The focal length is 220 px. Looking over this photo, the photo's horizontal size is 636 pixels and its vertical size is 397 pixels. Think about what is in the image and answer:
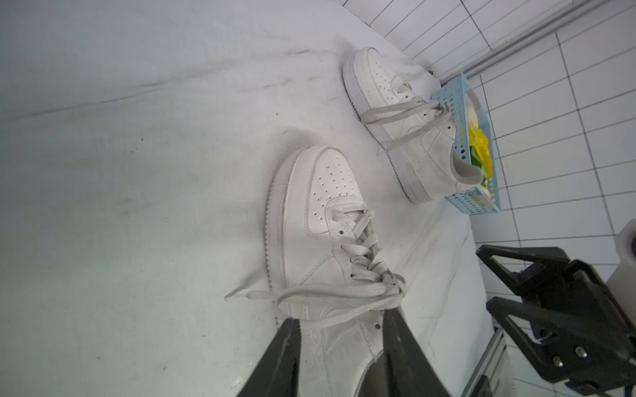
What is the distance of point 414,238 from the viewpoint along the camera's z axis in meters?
0.420

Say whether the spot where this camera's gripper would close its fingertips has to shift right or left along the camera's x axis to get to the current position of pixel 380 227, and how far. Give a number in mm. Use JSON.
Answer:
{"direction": "right", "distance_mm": 82}

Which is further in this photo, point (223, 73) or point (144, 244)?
point (223, 73)

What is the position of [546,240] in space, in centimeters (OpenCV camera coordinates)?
(54.0, 9.6, 55.5)

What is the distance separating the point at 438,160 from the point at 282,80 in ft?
0.820

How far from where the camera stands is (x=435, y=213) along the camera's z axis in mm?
496

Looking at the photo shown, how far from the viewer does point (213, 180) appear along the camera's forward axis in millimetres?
201

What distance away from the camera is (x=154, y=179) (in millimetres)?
173

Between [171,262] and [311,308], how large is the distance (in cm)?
11.4

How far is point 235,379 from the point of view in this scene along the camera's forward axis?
18.6 cm

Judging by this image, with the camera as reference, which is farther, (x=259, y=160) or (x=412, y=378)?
(x=259, y=160)

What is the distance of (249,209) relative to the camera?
21.9cm

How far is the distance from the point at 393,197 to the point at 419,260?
0.124 m

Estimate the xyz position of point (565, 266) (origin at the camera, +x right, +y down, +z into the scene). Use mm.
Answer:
(224, 60, 211)

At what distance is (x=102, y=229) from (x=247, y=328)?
12.9 cm

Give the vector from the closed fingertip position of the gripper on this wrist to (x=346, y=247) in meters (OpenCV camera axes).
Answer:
(0.015, -0.011, 0.102)

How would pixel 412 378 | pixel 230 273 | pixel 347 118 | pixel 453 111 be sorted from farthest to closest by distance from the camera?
pixel 453 111, pixel 347 118, pixel 230 273, pixel 412 378

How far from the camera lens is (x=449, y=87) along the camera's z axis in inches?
21.55

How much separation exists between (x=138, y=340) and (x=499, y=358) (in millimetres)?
759

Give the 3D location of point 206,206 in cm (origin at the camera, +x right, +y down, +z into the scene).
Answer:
(-10.6, 0.6, 19.4)

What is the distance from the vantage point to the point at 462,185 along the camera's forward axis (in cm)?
35.7

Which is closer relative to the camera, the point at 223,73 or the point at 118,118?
the point at 118,118

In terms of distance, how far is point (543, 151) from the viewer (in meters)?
0.550

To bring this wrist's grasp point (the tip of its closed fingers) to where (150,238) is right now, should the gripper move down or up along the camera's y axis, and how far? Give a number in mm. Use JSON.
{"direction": "up", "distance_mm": 24}

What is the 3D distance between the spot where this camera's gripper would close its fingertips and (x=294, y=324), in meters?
0.019

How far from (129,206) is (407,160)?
34.9cm

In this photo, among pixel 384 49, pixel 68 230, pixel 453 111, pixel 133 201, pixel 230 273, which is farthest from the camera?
pixel 453 111
